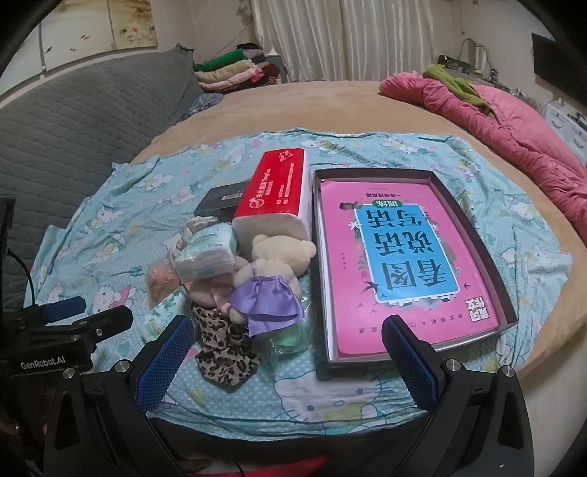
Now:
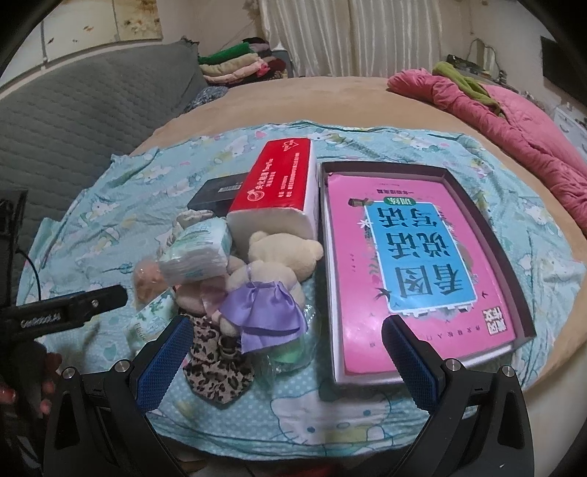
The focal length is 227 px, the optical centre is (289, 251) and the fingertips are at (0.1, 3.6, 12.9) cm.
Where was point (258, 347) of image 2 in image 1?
[263, 331]
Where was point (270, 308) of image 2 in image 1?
[272, 297]
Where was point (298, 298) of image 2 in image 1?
[296, 290]
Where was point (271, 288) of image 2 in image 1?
[273, 281]
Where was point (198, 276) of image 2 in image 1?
[210, 273]
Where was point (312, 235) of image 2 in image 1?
[306, 236]
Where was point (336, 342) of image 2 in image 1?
[330, 329]
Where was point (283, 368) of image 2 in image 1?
[284, 351]
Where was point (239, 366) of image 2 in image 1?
[246, 351]
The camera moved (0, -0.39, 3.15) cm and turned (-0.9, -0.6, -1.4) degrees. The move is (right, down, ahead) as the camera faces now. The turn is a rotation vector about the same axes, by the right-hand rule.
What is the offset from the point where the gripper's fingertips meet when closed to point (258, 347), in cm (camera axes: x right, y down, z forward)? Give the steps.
Match in image 1: (263, 331)
Lens distortion: too large to triangulate
Estimated depth ≈ 14.1 cm
Right of the camera ≈ -2.0 cm
Down from the camera ≈ 6.4 cm
From the fingertips = (right, down, depth) - fingertips = (-2.0, 6.4, 14.1) - (0.1, 3.6, 12.9) = (-2.1, 2.8, 1.2) cm
Is that point where the fingertips would close? no
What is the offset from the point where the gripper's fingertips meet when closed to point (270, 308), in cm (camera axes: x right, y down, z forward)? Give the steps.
Match in image 1: (272, 297)
Lens distortion: small
With the camera's turn undone = (272, 297) rotated by (0.9, 0.6, 1.4) degrees = (273, 293)
Parallax in y = 293 - 308 = -15 px
Pixels from centre = 293 - 251 = 42 px
Depth = (focal length · move down - pixels from centre · move ahead) / parallax = (227 · (-0.39) - 42 · 3.15) / (-15) = (-88.53 - 132.3) / (-15) = -220.83 / (-15) = 14.7 cm
Right of the camera = (x - centre x) · depth / focal length = (270 - 289) · 14.7 / 227 = -1.2 cm
Down from the camera = (y - centre y) · depth / focal length = (308 - 251) · 14.7 / 227 = 3.7 cm
From the fingertips = (right, down, depth) - fingertips = (-1.2, 3.7, 14.7) - (0.1, 3.6, 12.9) = (-1.3, 0.1, 1.8) cm
Is that point where the fingertips would close? no
